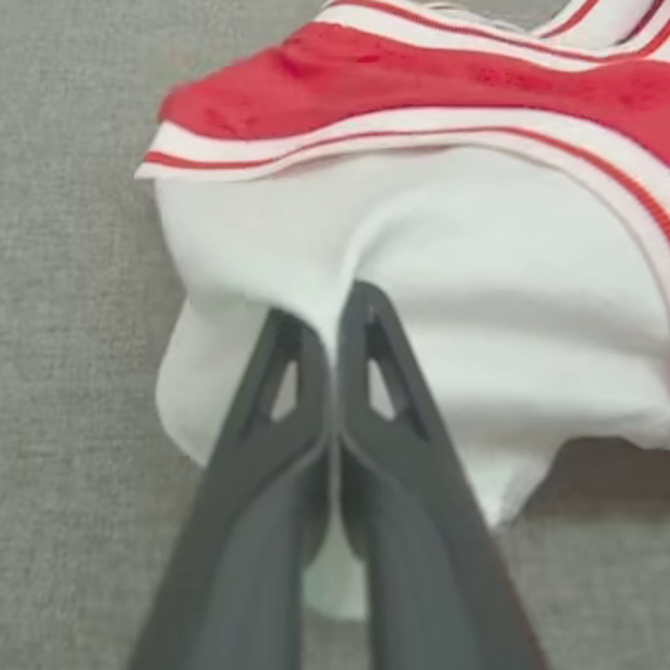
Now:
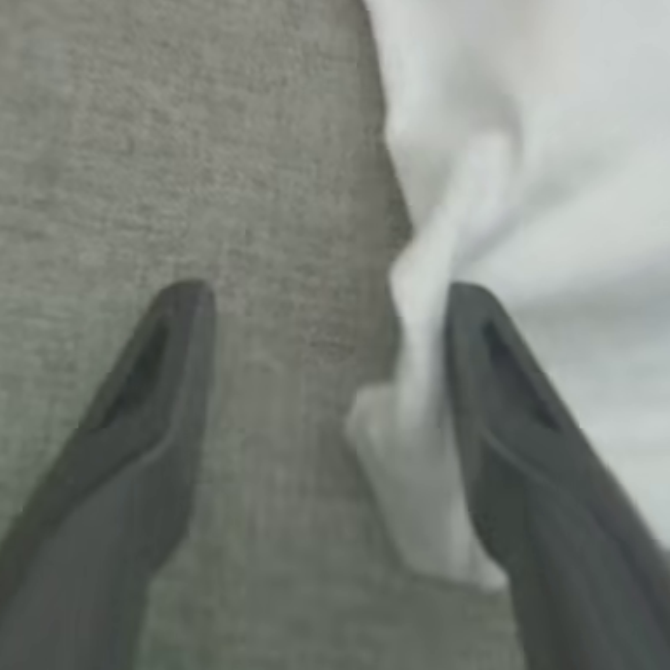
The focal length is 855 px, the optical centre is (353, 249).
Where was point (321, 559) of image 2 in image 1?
out of view
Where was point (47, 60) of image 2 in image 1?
[133, 590]
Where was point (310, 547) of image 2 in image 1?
out of view
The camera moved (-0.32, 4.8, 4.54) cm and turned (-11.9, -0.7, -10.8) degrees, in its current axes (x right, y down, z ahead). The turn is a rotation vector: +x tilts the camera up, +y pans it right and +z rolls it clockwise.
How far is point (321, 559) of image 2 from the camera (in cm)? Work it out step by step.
Match in image 1: out of view, so can't triangulate
Estimated depth ≈ 10.6 cm
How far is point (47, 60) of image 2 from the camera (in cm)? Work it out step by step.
Match in image 1: (133, 590)
Lens distortion: small
Corrected for the turn = (133, 590) rotated by (11.9, 0.7, 10.8) degrees = (115, 355)
Parallax in y = 355 - 60 = 295 px
Pixels from centre = 355 - 249 = 106 px
Depth = (focal length · move down - pixels from centre · move ahead) / parallax = (855 · 4.8 - 106 · 4.54) / 295 = (4104 - 481.24) / 295 = 3622.76 / 295 = 12.3 cm
